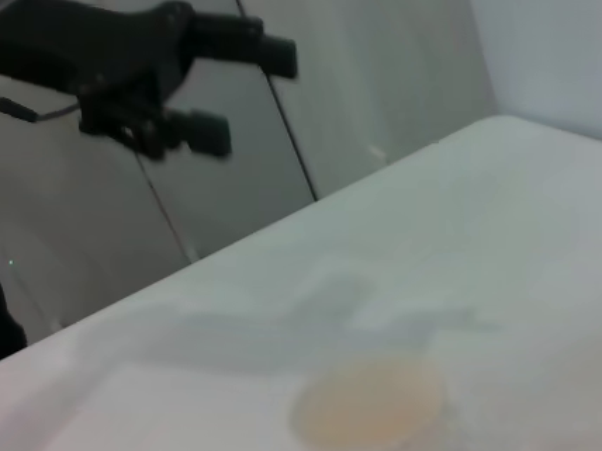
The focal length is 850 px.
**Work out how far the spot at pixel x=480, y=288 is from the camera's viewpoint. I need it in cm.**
roughly 58.8 cm

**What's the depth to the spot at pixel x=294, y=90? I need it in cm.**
roughly 175.3 cm

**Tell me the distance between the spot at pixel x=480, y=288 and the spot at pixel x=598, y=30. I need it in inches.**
roughly 9.4 in

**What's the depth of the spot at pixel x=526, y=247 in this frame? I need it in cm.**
roughly 61.5 cm

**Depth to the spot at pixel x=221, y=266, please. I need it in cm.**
roughly 75.3 cm

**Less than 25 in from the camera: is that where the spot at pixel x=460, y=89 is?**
no

